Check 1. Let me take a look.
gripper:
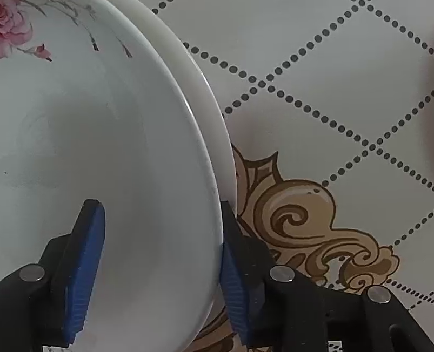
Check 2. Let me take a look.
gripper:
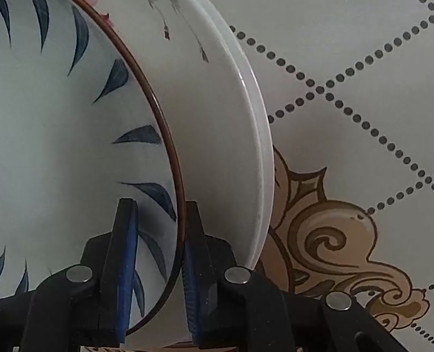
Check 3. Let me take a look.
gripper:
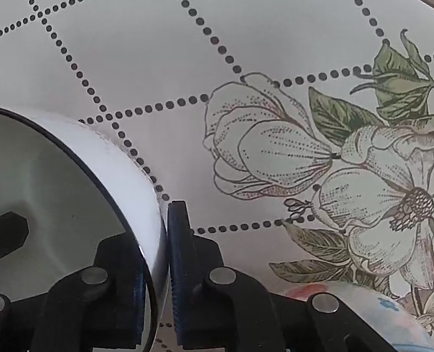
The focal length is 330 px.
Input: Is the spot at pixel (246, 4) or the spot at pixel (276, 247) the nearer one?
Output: the spot at pixel (246, 4)
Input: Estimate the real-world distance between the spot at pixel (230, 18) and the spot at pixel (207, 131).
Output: 4.6 cm
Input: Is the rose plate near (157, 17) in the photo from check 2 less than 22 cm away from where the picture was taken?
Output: yes
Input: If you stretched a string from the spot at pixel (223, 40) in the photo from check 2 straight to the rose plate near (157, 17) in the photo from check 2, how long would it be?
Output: 3.6 cm
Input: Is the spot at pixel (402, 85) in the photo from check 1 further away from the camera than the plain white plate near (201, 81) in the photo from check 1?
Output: yes
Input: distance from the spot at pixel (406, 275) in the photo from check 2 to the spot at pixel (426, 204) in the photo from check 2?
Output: 3.7 cm
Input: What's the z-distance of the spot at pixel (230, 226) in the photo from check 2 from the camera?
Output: 10.9 cm
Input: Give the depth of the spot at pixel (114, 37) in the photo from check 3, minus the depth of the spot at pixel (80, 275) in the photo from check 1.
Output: 4.9 cm
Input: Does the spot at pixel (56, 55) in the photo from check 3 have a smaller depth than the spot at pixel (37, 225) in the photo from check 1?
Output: yes
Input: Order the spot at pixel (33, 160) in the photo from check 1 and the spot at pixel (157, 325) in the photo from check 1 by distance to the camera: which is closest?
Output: the spot at pixel (157, 325) in the photo from check 1
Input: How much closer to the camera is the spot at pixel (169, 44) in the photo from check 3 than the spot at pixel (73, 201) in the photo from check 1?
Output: 2.8 cm
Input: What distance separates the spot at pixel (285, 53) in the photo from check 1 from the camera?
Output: 13.9 cm
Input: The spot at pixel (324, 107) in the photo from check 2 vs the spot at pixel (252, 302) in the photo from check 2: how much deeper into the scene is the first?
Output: 5.2 cm
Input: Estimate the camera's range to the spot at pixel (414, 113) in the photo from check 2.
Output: 11.6 cm
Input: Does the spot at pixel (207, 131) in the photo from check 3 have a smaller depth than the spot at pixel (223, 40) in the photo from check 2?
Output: no
